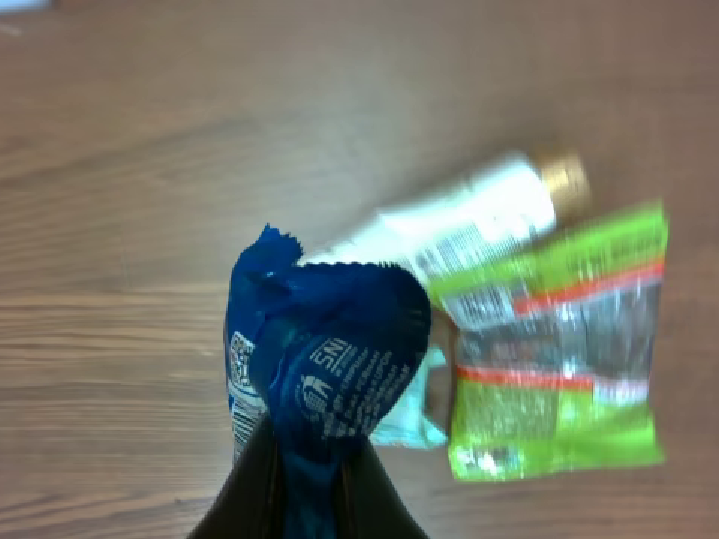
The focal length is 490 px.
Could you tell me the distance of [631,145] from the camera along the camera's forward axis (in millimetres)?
348

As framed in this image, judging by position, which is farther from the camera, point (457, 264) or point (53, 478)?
point (53, 478)

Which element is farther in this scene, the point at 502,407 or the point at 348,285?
the point at 502,407

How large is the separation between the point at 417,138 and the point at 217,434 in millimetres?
265

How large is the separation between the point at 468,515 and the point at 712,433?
18.0 cm

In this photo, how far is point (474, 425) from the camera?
0.342 meters

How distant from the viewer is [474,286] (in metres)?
0.313

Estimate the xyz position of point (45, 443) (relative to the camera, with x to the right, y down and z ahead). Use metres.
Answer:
(-0.251, 0.140, 0.363)

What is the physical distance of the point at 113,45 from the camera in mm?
336

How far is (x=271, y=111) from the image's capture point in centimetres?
34.3

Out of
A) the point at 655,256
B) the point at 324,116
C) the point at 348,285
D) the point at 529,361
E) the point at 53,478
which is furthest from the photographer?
the point at 53,478

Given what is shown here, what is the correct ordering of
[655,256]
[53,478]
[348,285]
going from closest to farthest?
[348,285] → [655,256] → [53,478]

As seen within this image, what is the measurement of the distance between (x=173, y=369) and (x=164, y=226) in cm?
10.9

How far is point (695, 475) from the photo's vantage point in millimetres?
369

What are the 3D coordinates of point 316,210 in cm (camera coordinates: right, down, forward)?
(-3.2, -4.3, 34.9)

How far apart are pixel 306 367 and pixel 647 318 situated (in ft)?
0.931

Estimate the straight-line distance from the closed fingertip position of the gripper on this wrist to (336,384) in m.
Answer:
0.024

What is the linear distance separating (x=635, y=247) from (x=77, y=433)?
0.415 m

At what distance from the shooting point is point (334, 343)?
8.0 centimetres

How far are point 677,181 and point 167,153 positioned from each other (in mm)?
357

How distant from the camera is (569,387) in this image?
32.2 centimetres

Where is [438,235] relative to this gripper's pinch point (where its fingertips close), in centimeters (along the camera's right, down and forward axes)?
(5.9, -5.6, 22.0)

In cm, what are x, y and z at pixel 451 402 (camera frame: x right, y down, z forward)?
(6.4, 9.4, 35.2)

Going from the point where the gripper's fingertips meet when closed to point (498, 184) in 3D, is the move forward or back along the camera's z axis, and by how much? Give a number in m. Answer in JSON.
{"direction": "forward", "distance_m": 0.215}

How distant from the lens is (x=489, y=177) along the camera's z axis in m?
0.315

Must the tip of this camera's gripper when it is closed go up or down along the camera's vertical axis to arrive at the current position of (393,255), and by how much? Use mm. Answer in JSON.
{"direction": "up", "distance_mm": 44}
